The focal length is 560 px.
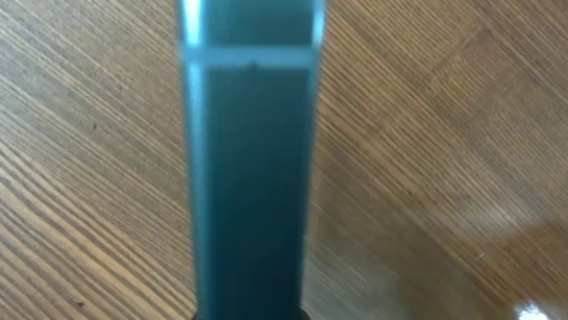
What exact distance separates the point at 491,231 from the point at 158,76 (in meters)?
0.21

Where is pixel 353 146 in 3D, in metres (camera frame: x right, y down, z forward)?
(0.038, -0.008, 0.314)

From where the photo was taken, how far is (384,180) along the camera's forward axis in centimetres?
32.1

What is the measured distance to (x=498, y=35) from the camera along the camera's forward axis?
0.31 meters

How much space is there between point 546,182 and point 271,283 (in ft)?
1.04

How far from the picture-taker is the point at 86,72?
285mm

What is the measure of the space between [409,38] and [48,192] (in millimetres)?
214

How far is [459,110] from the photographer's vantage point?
0.32 meters

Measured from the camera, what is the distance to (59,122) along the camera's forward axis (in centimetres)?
28.9

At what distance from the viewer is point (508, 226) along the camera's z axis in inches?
13.35

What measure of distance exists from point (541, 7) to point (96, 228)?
0.900 ft

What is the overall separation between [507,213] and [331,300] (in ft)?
0.38

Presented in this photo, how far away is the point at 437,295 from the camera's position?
344 mm

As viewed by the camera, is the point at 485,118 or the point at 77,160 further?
the point at 485,118

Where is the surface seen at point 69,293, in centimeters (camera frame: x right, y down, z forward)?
(-12.4, 7.7, 31.5)

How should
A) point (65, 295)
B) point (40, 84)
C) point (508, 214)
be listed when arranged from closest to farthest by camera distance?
point (40, 84) → point (65, 295) → point (508, 214)

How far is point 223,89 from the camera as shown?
0.154 feet

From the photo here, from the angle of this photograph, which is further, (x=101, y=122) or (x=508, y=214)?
(x=508, y=214)

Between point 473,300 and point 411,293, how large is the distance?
0.04 metres

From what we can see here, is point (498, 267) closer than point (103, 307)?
No

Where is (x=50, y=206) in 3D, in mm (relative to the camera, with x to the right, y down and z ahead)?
(-129, 25, 300)

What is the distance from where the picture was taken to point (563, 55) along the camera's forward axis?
0.32m

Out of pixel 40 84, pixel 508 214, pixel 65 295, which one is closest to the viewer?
pixel 40 84
